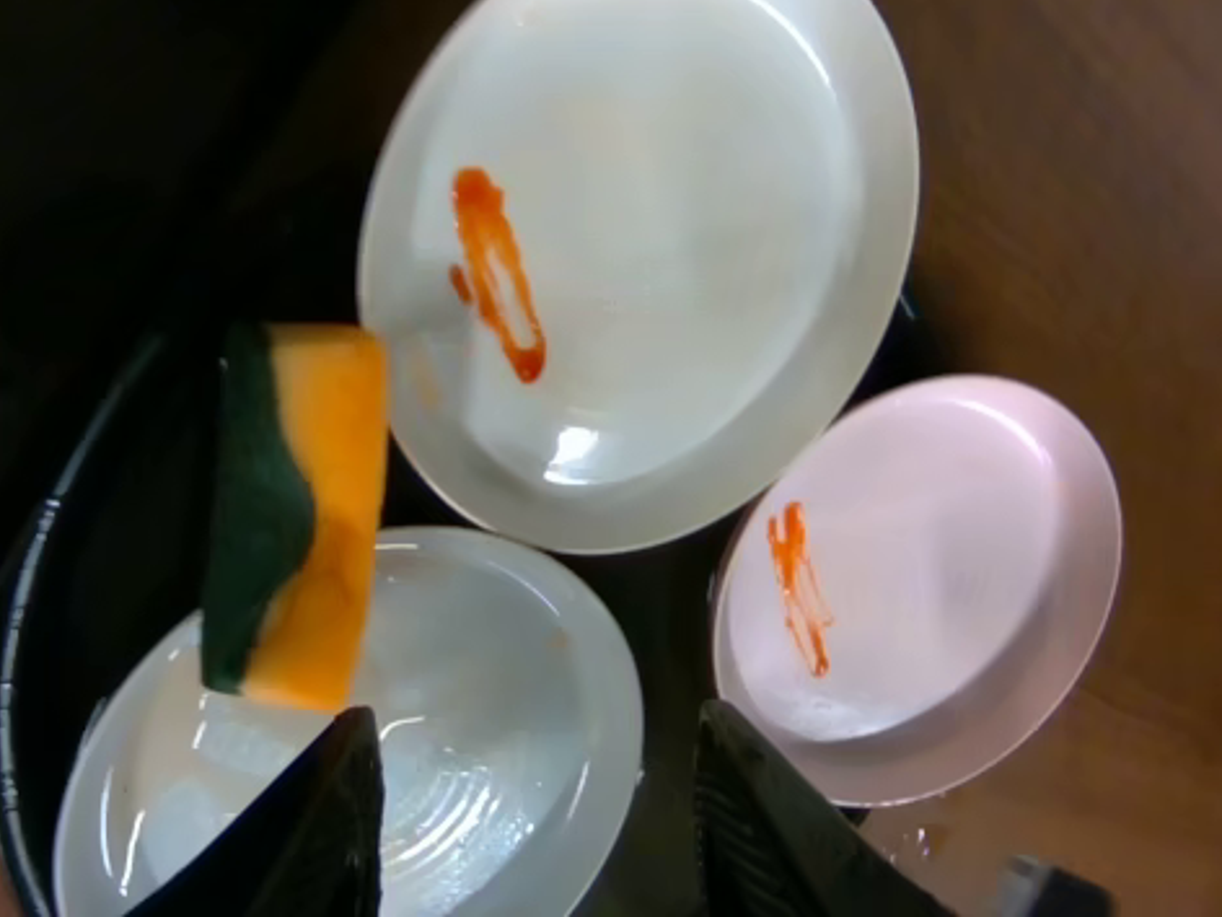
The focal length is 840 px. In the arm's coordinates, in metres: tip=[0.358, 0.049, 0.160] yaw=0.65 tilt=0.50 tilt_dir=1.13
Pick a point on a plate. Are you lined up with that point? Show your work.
Plate: pixel (658, 128)
Spot straight below the gripper: (317, 481)
Error right in the image ≈ 0.110 m
Error up in the image ≈ 0.091 m
Image right, in the arm's axes = (cos(yaw), sin(yaw)) = (cos(0.65), sin(0.65)) = (0.796, 0.605)
Image up, in the arm's axes = (-sin(yaw), cos(yaw)) = (-0.605, 0.796)
Move = error right · image right + error up · image up = 0.110 · (0.796, 0.605) + 0.091 · (-0.605, 0.796) = (0.033, 0.139) m
Goal = tip + move = (0.358, 0.049) + (0.033, 0.139) = (0.391, 0.188) m
Distance to move = √(0.033² + 0.139²) = 0.143 m
Lined up (within 0.02 m)? 0.143 ≥ 0.02, so no
